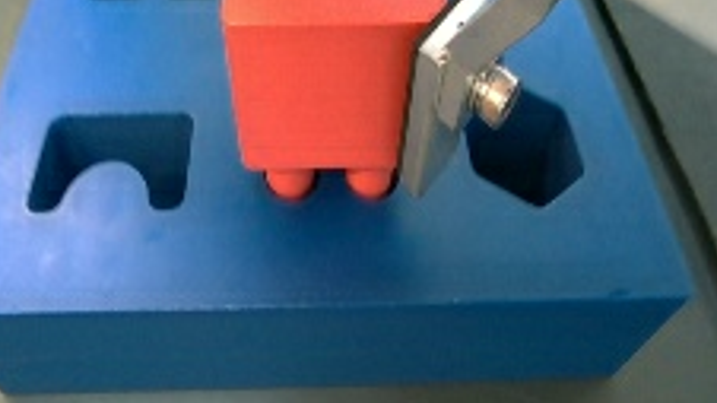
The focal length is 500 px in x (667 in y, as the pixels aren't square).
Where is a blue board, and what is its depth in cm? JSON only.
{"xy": [109, 230], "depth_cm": 15.1}
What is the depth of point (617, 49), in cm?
27.3
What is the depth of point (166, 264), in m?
0.15
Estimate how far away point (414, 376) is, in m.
0.17
